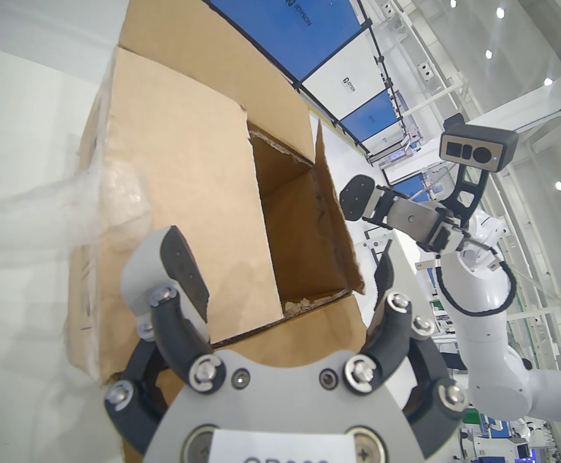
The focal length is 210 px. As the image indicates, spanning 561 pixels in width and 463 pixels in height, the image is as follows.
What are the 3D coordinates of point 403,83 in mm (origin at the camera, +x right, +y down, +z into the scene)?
(2884, -3622, 4867)

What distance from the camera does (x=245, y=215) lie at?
0.201m

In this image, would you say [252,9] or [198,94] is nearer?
[198,94]

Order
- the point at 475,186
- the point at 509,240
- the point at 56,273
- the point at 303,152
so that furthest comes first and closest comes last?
the point at 509,240 > the point at 303,152 > the point at 475,186 > the point at 56,273

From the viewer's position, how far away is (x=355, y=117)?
368.8 centimetres

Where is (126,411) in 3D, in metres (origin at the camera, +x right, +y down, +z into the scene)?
(-0.050, 0.057, 0.061)

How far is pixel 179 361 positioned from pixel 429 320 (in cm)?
9.1

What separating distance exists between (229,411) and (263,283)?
0.459ft

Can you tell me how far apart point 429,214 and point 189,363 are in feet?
0.851

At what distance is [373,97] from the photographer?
3.318 m

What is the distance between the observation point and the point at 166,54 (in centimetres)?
18.3

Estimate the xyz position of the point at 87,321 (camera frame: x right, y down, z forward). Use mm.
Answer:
(-114, 51, 113)

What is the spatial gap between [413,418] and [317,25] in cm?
294.7

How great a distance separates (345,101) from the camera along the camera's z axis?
3232 millimetres

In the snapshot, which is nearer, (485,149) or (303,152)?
(485,149)

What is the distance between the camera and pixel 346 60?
8.291ft

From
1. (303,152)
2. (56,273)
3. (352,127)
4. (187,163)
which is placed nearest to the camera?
(187,163)

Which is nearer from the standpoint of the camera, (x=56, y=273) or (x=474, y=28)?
(x=56, y=273)

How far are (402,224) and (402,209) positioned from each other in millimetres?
18

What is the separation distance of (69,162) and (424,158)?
643.0cm

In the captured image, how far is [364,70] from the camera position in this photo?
2769mm

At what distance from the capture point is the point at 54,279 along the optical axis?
0.639ft

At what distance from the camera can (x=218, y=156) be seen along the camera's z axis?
0.644 ft
